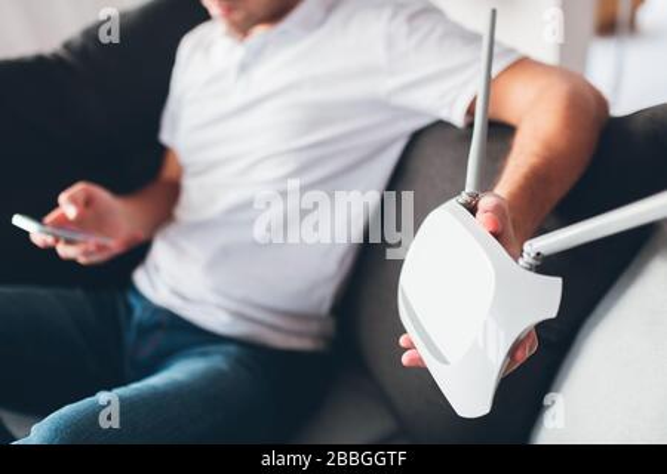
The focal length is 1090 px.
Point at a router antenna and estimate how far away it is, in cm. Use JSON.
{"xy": [480, 120], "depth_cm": 104.6}
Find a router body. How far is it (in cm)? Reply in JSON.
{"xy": [469, 305], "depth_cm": 96.3}
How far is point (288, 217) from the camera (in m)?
1.319
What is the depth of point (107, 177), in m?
1.519
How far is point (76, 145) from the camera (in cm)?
148.6
